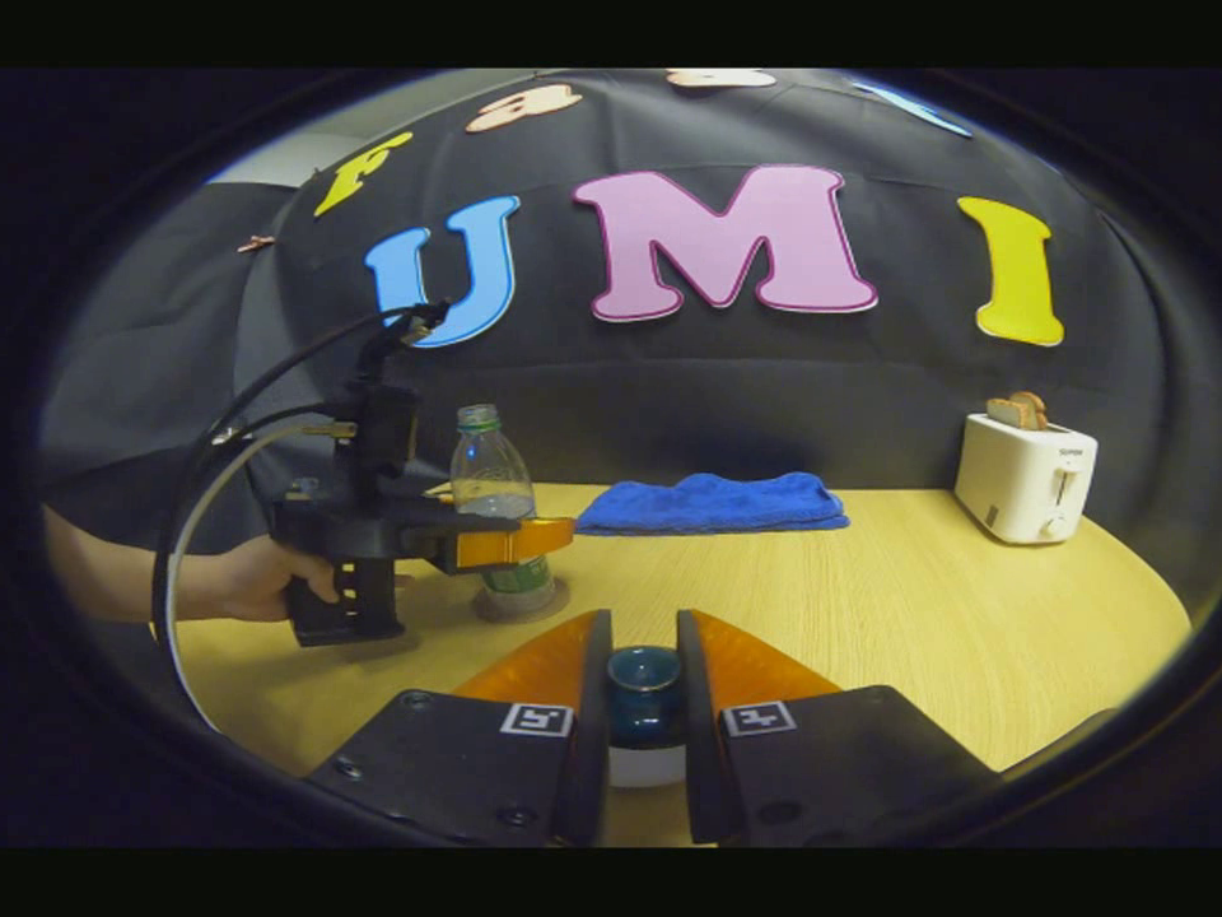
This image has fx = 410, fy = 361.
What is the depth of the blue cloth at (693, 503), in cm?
58.0
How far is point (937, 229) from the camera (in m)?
0.36
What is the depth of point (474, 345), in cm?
60.6
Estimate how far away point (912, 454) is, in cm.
52.6
